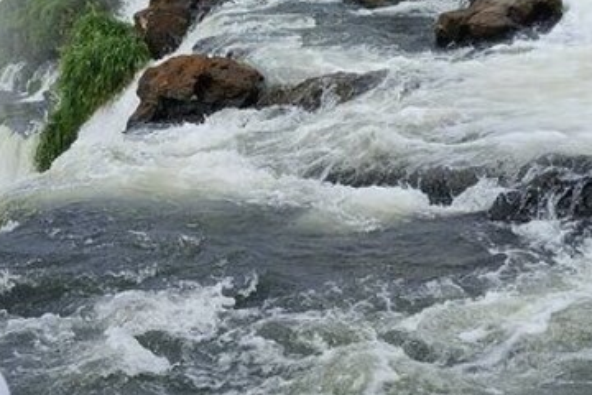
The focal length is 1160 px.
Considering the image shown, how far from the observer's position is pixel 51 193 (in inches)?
353

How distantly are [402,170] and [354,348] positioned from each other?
232cm

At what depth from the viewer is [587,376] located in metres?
5.46

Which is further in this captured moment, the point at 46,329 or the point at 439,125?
the point at 439,125

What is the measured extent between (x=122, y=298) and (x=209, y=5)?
6.75 m

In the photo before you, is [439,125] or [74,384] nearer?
[74,384]

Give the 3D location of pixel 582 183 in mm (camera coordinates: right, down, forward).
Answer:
(1741, -82, 7200)

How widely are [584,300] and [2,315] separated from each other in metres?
3.36

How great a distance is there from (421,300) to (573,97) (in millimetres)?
3021

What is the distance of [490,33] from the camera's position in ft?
34.2

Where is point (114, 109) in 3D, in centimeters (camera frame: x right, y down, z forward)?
(-184, -89, 1170)

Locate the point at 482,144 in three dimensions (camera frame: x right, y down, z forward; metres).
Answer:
(1.27, -0.36, 8.06)

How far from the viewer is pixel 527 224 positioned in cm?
712

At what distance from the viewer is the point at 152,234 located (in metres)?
7.74

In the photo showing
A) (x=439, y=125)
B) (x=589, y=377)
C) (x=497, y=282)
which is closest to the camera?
(x=589, y=377)

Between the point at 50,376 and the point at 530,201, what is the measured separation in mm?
3161

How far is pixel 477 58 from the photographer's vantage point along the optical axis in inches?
395

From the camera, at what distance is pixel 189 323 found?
21.1ft

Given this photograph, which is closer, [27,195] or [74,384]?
[74,384]

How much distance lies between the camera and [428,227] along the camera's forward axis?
23.9ft

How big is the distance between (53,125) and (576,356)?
760 centimetres

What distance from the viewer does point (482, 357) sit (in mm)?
5700

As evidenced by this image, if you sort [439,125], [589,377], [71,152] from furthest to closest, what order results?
[71,152]
[439,125]
[589,377]
